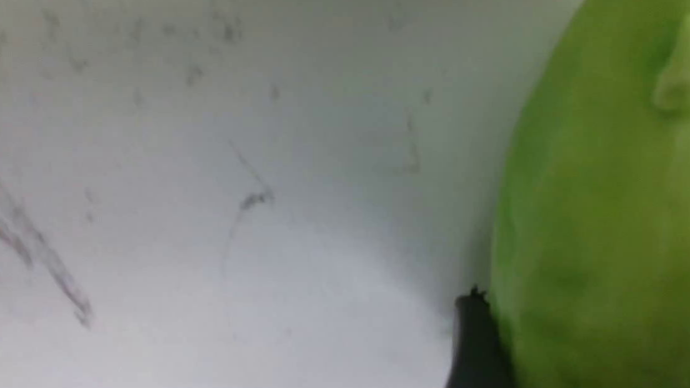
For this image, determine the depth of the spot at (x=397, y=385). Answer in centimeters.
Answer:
14.2 centimeters.
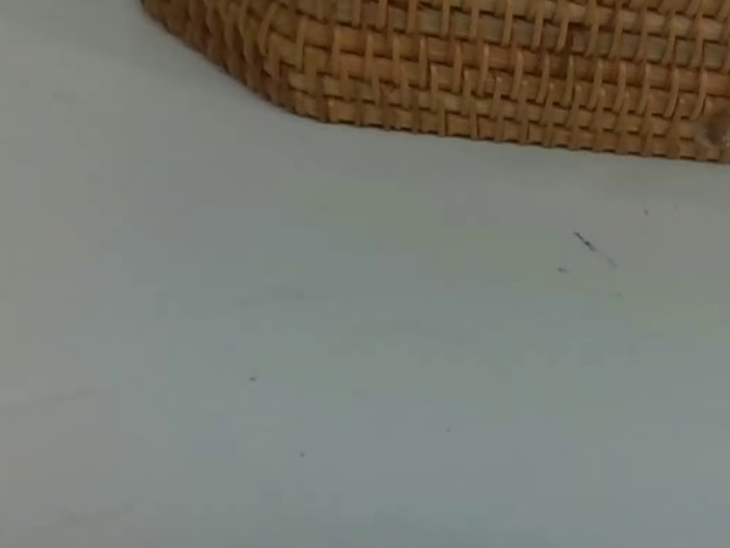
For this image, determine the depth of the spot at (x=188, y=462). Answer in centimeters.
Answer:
24.1 centimeters.
